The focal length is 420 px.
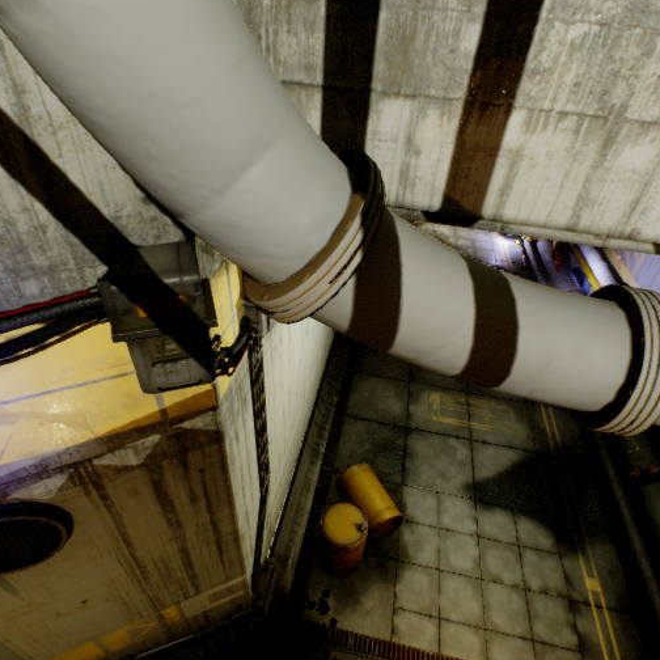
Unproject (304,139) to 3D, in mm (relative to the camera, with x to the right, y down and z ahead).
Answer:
(-71, -538, 1165)

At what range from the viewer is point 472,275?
1582 mm

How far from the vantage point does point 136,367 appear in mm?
2433

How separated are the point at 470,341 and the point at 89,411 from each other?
2.61 m

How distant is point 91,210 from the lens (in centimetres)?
214

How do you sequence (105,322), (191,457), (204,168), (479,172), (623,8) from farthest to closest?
(191,457), (105,322), (479,172), (623,8), (204,168)

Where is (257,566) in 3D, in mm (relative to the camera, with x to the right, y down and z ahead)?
(-1001, 3269, 5940)

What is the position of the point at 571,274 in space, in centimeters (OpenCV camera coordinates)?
(842, -195, 1439)

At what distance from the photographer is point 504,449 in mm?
9630

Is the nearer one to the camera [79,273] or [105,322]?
[79,273]

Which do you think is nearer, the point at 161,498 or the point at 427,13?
the point at 427,13

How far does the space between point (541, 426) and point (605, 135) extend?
10.00 metres

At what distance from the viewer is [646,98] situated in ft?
4.96

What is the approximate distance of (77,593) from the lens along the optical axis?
4.22m

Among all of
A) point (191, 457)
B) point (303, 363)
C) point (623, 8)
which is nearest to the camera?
point (623, 8)

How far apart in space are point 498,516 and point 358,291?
864cm

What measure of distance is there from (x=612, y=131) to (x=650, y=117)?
0.41 ft

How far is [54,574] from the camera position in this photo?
3.88m

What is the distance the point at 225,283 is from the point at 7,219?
1.33m

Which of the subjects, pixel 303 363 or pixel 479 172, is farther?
pixel 303 363

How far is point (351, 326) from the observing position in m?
1.53

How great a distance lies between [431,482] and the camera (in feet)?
29.2

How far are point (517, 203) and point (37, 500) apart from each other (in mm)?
3825
